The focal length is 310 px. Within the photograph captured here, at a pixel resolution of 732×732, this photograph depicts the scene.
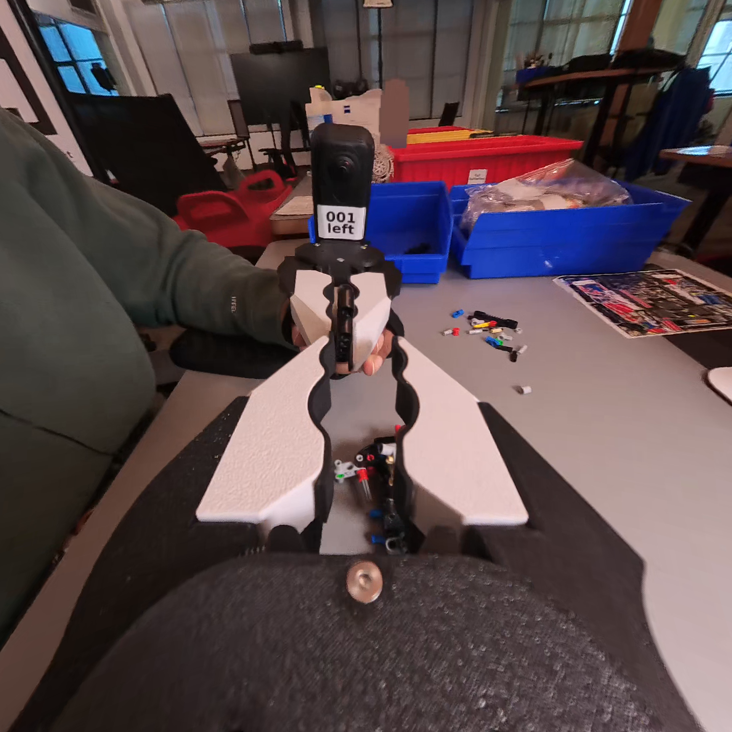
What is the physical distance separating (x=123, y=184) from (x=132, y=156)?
0.117 metres

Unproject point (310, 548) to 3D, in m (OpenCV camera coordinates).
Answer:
(-0.037, 0.121, 0.203)

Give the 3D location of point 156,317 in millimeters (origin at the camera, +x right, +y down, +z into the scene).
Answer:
(-259, -61, 381)

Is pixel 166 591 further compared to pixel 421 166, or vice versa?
pixel 421 166

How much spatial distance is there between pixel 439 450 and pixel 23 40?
2.824 ft

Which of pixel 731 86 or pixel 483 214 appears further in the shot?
pixel 731 86

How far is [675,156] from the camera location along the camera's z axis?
1.564m

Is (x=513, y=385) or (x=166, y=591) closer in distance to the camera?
(x=166, y=591)

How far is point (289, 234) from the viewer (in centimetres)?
74.7

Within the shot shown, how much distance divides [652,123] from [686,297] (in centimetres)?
353.0

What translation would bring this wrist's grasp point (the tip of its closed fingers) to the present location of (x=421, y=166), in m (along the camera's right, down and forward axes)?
(0.126, -0.440, 0.547)

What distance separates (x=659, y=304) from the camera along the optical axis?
1.342 ft

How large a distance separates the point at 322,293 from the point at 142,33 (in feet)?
25.061

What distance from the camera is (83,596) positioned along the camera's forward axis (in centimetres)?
5.3

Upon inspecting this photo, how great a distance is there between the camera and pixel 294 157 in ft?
15.125

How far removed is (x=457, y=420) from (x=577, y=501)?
0.032 meters

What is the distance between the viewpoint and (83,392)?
0.238 metres

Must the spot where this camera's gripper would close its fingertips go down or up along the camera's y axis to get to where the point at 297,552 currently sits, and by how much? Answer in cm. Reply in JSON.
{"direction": "down", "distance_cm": 4.9}

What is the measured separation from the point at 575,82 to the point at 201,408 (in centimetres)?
360.1

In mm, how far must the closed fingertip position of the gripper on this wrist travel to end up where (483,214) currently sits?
377

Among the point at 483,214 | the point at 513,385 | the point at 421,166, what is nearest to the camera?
the point at 513,385

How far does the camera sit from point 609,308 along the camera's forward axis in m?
0.409

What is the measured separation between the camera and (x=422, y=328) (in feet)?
1.311

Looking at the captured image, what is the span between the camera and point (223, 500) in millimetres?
66

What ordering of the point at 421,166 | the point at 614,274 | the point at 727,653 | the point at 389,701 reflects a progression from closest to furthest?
1. the point at 389,701
2. the point at 727,653
3. the point at 614,274
4. the point at 421,166

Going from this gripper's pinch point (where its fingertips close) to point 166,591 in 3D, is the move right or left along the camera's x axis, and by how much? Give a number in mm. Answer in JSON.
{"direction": "left", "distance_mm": 33}

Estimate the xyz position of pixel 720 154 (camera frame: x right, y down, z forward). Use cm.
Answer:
(164.5, -98.2, 142.6)
